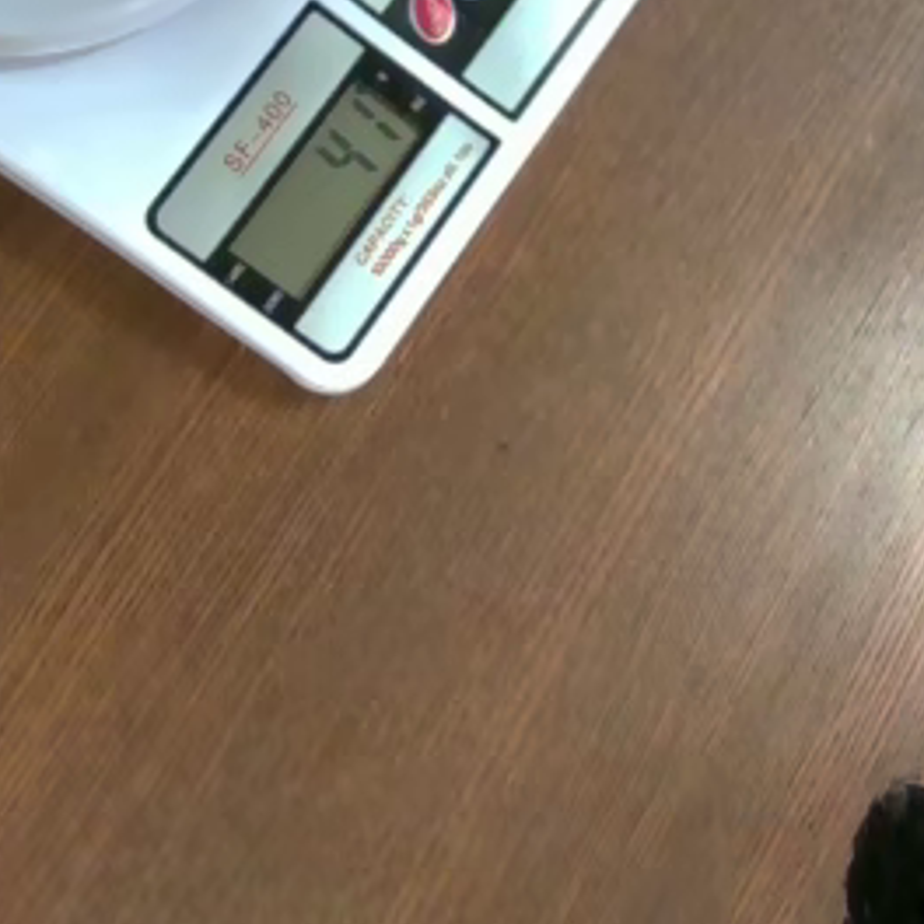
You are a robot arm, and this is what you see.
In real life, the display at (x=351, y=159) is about 50 mm long.
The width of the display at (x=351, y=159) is 21 mm.
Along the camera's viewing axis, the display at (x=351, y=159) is 264 mm out.
